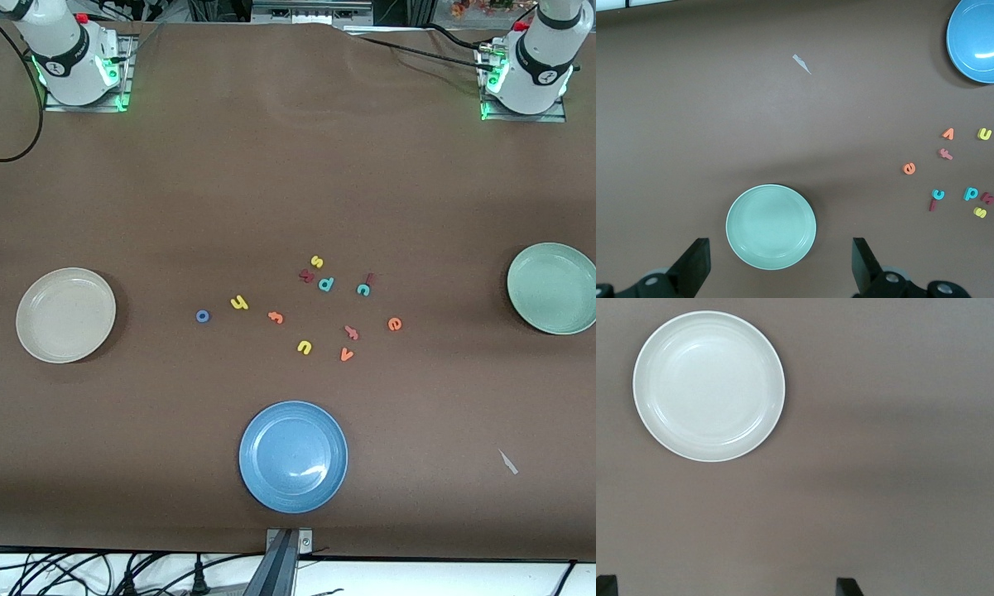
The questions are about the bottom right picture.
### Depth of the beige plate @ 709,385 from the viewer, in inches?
19.5 in

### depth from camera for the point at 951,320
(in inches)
20.2 in

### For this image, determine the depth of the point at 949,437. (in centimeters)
56.6 cm

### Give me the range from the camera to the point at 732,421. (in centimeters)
51.6 cm

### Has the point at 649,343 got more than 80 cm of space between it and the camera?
no

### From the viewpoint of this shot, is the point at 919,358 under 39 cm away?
no

